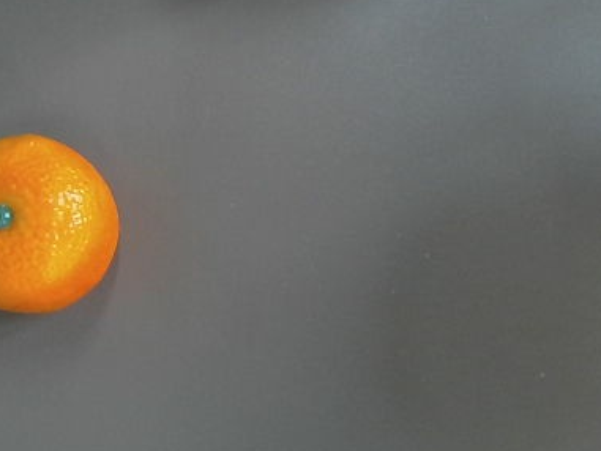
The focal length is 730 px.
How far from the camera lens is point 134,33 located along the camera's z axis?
1.085 ft

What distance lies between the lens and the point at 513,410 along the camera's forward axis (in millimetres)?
306

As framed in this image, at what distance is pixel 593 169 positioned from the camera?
0.319 metres

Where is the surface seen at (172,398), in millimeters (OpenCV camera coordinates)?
(-54, 73, 308)

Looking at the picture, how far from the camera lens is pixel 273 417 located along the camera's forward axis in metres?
0.306

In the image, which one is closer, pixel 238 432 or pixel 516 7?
pixel 238 432

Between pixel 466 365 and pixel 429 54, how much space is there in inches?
5.37

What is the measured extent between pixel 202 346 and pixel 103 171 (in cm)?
8.9

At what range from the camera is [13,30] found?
33.2cm

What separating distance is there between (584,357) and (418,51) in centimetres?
14.8

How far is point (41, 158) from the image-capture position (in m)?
0.272

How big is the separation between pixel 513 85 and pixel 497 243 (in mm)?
71

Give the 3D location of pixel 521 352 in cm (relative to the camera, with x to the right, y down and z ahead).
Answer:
(9.1, 5.3, 30.9)

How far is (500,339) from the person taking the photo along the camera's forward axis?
310 millimetres

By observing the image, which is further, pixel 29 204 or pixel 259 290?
pixel 259 290

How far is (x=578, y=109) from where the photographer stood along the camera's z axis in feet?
1.058

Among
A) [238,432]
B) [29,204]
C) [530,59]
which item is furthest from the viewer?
[530,59]

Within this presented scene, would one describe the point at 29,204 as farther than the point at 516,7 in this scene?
No

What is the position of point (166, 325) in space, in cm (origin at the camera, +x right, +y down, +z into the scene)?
(-5.8, 4.3, 31.2)

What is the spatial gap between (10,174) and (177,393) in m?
0.114

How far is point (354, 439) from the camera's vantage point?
1.000ft

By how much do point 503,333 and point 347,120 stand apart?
112 mm

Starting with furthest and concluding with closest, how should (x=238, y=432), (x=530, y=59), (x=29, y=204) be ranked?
1. (x=530, y=59)
2. (x=238, y=432)
3. (x=29, y=204)
